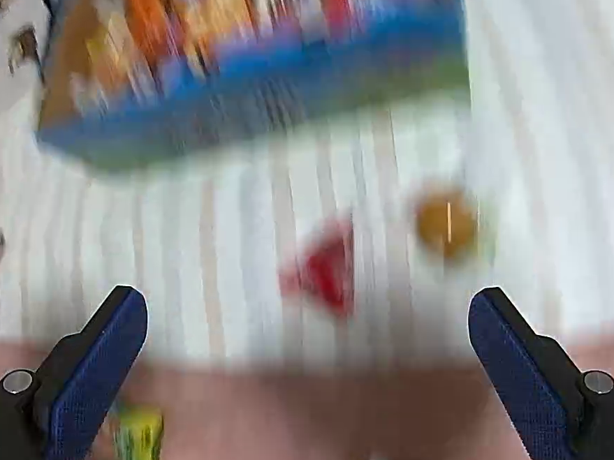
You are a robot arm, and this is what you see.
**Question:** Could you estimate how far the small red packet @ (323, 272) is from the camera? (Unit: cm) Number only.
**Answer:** 29.3

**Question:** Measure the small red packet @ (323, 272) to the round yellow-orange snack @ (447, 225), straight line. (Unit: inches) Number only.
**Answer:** 3.6

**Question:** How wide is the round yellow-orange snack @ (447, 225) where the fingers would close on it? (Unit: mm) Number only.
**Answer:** 40

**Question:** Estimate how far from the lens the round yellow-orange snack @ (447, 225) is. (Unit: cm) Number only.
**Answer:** 25.5

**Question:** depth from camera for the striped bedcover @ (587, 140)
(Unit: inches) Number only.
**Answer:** 9.6

